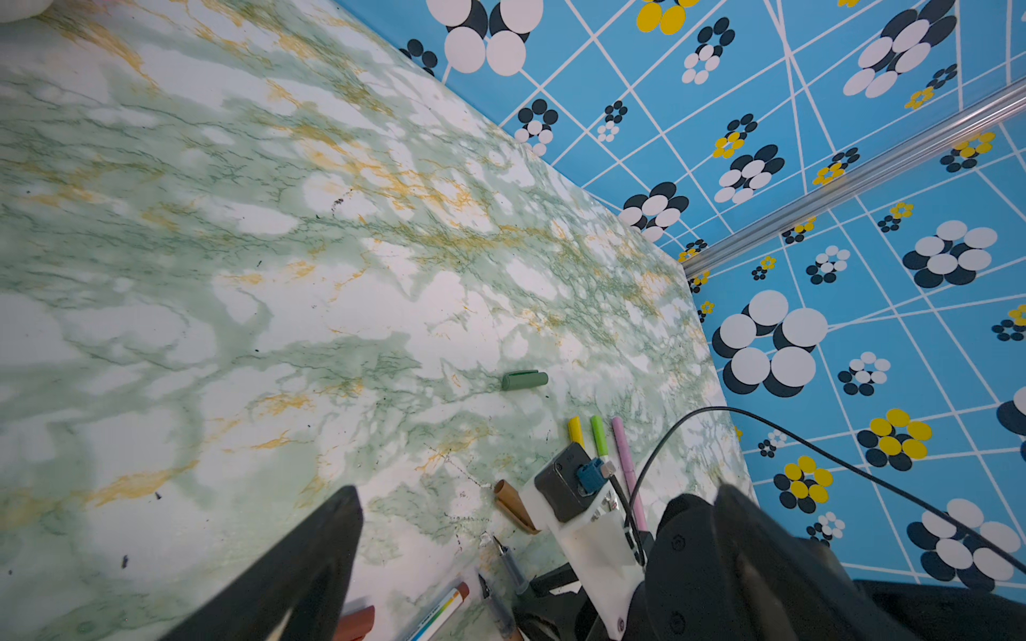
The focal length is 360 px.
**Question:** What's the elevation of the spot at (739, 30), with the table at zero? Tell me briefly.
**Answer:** The spot at (739, 30) is 30.3 cm above the table.

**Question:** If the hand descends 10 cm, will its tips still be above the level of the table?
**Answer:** yes

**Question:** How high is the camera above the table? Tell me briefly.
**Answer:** The lens's height over the table is 27.2 cm.

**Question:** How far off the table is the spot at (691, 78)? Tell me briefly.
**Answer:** Relative to the table, the height of the spot at (691, 78) is 22.5 cm.

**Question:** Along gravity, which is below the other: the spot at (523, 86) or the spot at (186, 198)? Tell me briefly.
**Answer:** The one that's lower is the spot at (186, 198).

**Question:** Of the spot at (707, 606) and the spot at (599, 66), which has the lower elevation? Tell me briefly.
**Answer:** Of the spot at (707, 606) and the spot at (599, 66), the spot at (599, 66) is lower.

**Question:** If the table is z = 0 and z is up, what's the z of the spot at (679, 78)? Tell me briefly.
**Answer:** The spot at (679, 78) is 21.3 cm above the table.

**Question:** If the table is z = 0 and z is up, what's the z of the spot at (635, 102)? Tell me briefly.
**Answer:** Relative to the table, the height of the spot at (635, 102) is 14.7 cm.

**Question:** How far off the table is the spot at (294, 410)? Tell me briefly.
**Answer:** Measured up from the table, the spot at (294, 410) is at 0.0 cm.

